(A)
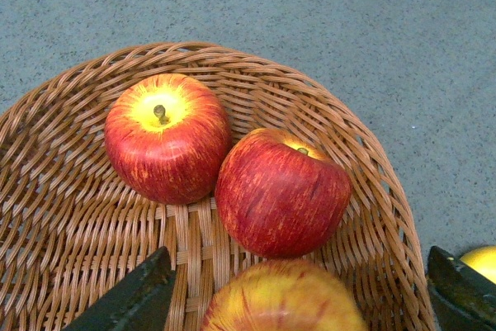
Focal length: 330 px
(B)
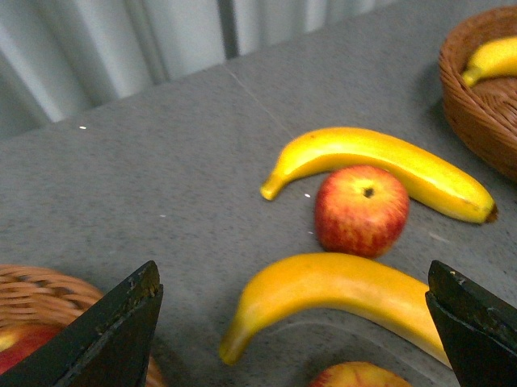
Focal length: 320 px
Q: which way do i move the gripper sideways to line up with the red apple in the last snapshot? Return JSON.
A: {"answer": "right"}
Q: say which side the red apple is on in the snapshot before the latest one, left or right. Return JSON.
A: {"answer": "left"}
